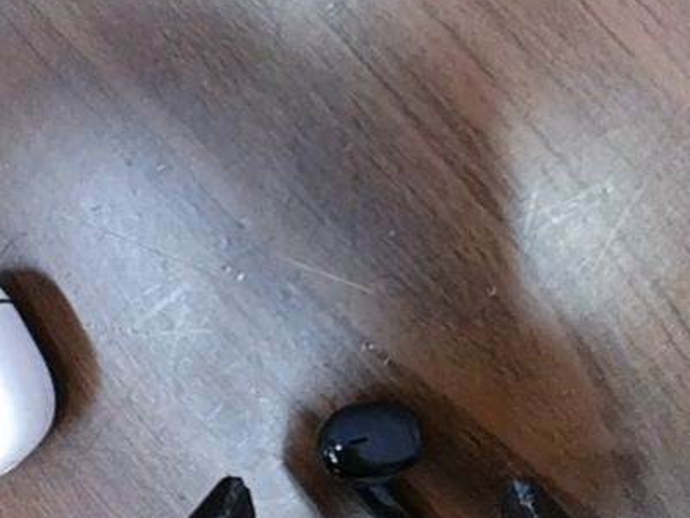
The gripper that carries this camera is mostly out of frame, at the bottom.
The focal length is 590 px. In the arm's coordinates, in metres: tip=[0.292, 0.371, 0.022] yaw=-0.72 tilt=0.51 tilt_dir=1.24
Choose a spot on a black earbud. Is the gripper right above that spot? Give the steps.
Black earbud: at (368, 442)
Spot straight below the gripper: (384, 493)
Error right in the image ≈ -0.002 m
Error up in the image ≈ 0.013 m
Image right, in the arm's axes = (cos(yaw), sin(yaw)) = (cos(-0.72), sin(-0.72)) = (0.752, -0.659)
Image up, in the arm's axes = (-sin(yaw), cos(yaw)) = (0.659, 0.752)
Move = error right × image right + error up × image up = -0.002 × (0.752, -0.659) + 0.013 × (0.659, 0.752) = (0.007, 0.011) m
New position = tip + move = (0.292, 0.371) + (0.007, 0.011) = (0.299, 0.382) m
Length of the move = √(0.007² + 0.011²) = 0.013 m
Lined up (within 0.02 m)? 0.013 < 0.02, so yes
